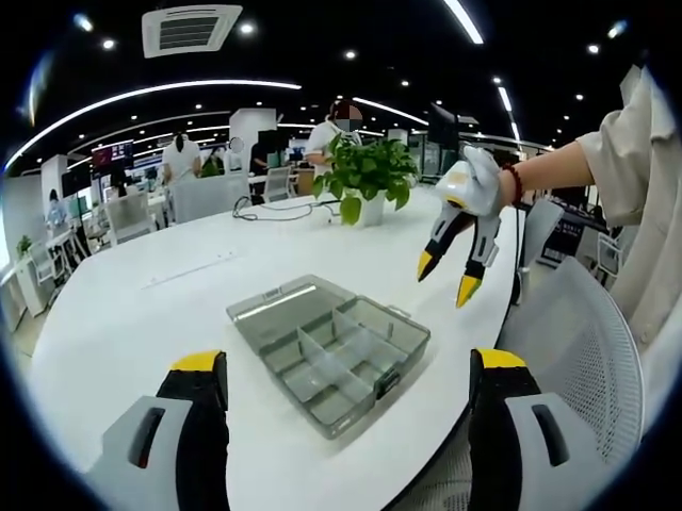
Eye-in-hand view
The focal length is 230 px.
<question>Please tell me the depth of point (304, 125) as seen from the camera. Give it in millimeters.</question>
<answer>~5147 mm</answer>
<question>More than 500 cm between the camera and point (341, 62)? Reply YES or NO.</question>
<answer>NO</answer>
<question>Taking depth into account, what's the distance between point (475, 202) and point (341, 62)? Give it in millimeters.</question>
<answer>~4491 mm</answer>
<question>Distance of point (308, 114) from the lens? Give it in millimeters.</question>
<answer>~5037 mm</answer>
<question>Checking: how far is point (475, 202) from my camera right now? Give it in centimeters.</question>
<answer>~22.2 cm</answer>
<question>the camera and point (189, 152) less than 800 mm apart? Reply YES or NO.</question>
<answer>NO</answer>
